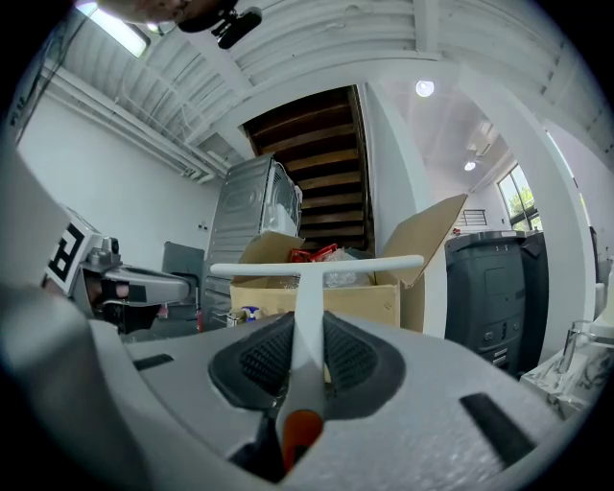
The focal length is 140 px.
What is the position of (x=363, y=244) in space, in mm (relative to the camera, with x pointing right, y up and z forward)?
(885, -42, 2257)

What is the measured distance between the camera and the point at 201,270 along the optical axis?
1966mm

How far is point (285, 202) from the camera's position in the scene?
108.9 centimetres

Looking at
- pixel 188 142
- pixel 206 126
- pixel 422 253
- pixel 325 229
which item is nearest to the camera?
pixel 422 253

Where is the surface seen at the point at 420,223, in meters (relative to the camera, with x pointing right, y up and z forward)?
(0.364, 0.057, 0.399)

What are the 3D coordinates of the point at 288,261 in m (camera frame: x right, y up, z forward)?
(-0.122, -0.119, 0.855)

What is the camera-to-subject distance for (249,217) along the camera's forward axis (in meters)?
0.87

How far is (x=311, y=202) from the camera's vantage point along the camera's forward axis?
2052 mm

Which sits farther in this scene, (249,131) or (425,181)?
(249,131)

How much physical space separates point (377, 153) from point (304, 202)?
1188 millimetres

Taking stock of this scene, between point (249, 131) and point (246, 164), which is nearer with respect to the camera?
point (246, 164)

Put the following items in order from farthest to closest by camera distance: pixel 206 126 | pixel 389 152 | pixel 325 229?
pixel 325 229
pixel 206 126
pixel 389 152

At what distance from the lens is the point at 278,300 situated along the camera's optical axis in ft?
1.20

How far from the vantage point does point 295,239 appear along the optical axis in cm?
76.0

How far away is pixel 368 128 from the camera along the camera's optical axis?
53.25 inches

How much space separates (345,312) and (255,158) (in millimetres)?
1165

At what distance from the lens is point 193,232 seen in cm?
204.6

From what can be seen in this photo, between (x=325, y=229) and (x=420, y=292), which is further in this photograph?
(x=325, y=229)

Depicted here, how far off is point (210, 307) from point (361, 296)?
984 millimetres

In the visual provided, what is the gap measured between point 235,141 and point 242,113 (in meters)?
0.44

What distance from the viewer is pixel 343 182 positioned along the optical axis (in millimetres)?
1665

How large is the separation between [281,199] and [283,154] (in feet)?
3.16

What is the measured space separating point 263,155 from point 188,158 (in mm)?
1675
